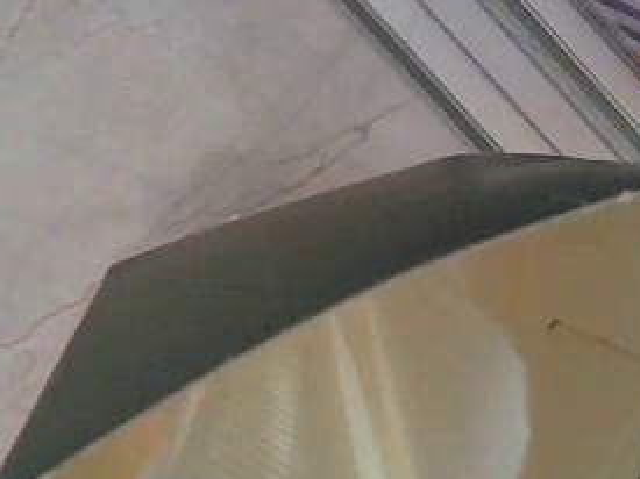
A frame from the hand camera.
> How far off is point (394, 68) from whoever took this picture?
roughly 184 millimeters
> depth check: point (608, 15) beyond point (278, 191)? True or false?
true
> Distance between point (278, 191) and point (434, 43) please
roughly 46 millimeters
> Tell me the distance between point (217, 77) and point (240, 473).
roughly 127 millimeters
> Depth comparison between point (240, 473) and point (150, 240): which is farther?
point (150, 240)
